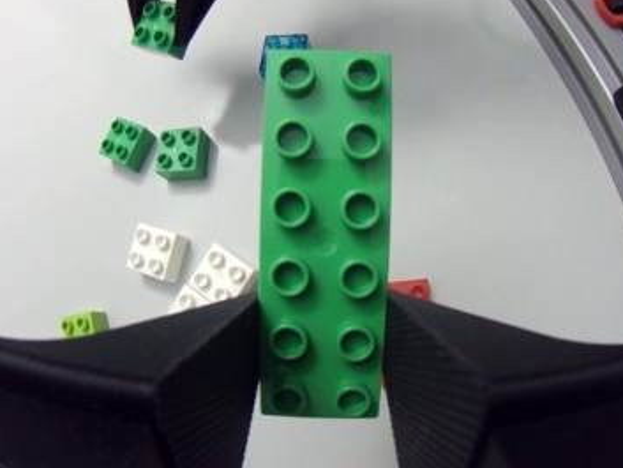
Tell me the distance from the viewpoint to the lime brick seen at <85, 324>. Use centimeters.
about 24.1 centimeters
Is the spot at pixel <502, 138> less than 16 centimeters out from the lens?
no
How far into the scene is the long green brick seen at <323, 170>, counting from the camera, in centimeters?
about 9.1 centimeters
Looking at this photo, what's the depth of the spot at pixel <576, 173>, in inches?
about 9.0 inches
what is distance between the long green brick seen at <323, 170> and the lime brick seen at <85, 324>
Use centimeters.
about 23.2 centimeters
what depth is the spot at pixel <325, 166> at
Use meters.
about 0.091 meters
